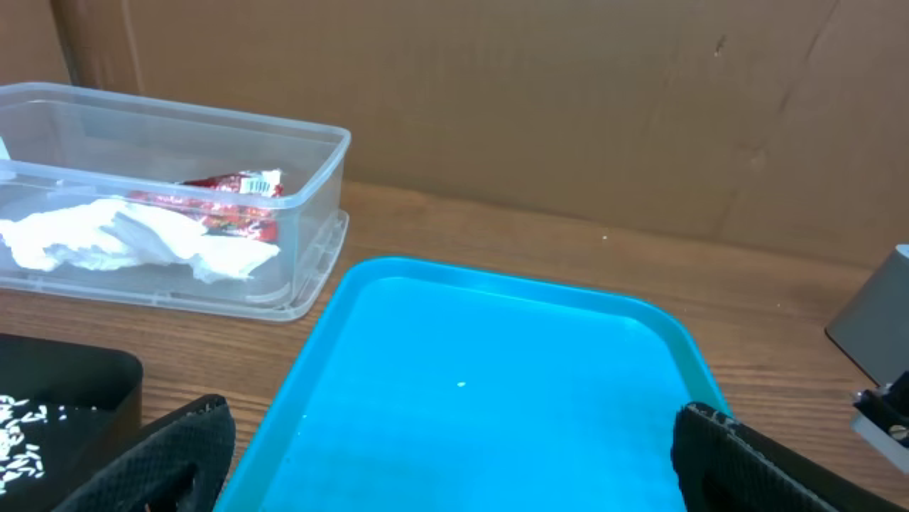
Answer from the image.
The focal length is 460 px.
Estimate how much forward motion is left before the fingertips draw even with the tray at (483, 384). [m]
About 0.186m, forward only.

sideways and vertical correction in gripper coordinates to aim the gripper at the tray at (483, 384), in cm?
Shift 2.0cm right and 15.5cm down.

